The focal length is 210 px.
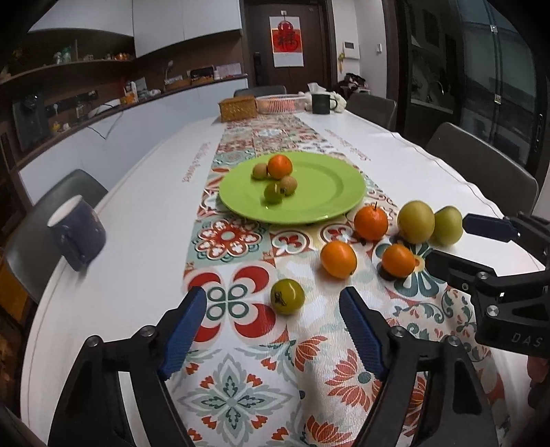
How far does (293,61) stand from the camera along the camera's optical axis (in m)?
1.773

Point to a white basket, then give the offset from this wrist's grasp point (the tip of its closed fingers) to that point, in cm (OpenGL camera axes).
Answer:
[280, 104], offset (3.6, 61.4, -69.0)

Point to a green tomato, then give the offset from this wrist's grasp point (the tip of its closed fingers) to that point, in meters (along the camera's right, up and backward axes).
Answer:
(287, 296), offset (0.012, -0.014, -0.028)

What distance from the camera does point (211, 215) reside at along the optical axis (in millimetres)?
289

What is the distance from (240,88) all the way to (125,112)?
1047 millimetres

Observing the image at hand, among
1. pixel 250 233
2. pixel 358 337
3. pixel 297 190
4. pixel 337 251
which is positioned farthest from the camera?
pixel 297 190

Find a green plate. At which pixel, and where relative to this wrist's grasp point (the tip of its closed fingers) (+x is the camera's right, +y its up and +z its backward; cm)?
[320, 206], offset (6.1, 6.9, -13.5)

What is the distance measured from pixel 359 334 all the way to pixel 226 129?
0.784m

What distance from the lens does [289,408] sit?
11.1 cm

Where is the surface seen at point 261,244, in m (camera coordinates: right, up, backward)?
(-0.013, -0.012, -0.237)

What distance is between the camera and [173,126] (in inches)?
66.48

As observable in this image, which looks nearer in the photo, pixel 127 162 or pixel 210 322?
pixel 210 322

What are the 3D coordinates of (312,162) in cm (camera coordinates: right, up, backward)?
(7.2, 12.8, -36.3)

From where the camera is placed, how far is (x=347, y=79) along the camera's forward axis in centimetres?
169.8

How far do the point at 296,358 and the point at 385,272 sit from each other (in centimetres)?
12.3

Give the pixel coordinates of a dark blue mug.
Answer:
[77,237]

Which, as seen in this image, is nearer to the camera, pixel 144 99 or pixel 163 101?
pixel 144 99

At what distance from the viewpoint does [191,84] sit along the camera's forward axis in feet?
5.068

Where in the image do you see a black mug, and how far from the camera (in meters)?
(320,103), 0.793 meters

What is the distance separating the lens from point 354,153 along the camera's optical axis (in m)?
0.434

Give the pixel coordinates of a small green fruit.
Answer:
[272, 193]

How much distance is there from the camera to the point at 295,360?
5.51 inches

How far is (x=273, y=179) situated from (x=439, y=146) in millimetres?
503
